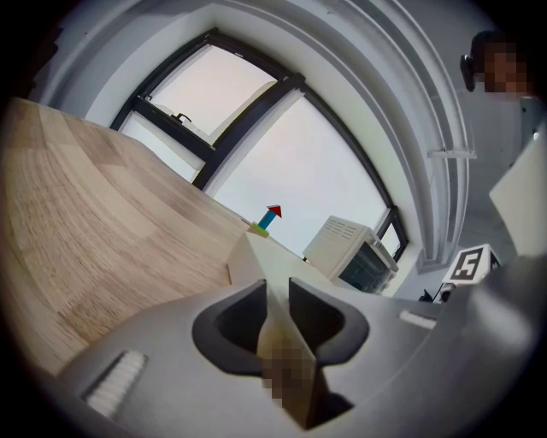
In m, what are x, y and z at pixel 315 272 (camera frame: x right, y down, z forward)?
(0.073, 0.100, 0.221)

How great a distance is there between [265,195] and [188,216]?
68.9 centimetres

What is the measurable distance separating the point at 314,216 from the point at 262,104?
881mm

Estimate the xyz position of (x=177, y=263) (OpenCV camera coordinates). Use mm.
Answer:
(-112, 52, 121)

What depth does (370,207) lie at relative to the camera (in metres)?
1.183

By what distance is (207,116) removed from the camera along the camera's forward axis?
2.249 ft

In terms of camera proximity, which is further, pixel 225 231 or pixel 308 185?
pixel 308 185

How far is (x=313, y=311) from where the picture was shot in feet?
0.229

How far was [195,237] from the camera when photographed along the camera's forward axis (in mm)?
191

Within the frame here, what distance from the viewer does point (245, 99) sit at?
70.6 cm

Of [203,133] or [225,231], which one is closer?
[225,231]

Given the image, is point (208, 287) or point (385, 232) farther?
point (385, 232)

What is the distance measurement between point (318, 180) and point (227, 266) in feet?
3.142

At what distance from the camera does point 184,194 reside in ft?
1.004

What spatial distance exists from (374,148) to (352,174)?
305 millimetres

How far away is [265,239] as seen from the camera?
0.200 meters

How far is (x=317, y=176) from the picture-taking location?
96.0cm

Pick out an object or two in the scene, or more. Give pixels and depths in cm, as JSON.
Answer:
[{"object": "board", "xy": [260, 262], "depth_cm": 13.4}]
